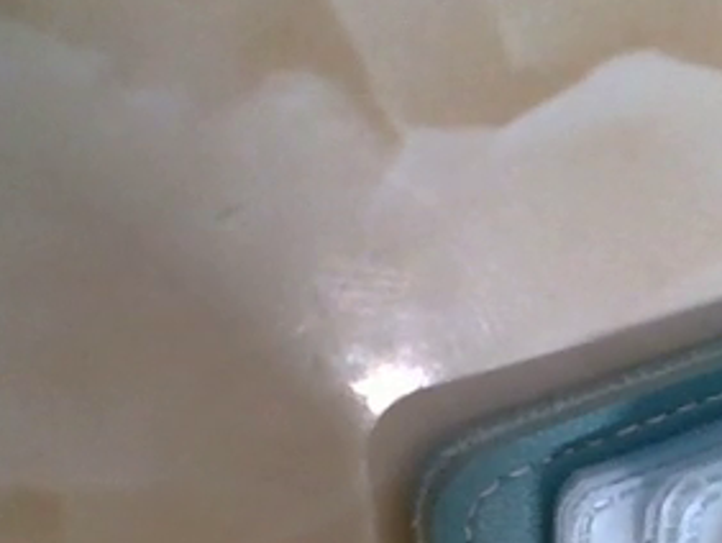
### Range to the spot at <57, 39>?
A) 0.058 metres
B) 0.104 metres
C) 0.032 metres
A) 0.058 metres

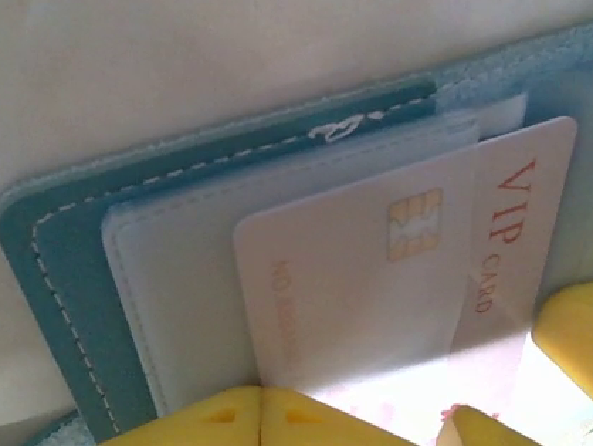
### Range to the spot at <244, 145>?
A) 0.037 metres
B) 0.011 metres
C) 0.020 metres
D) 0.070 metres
D) 0.070 metres

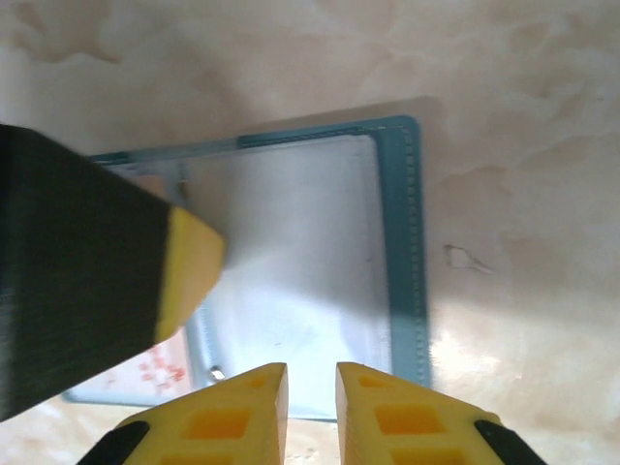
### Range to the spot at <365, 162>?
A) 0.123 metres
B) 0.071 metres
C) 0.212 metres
A) 0.123 metres

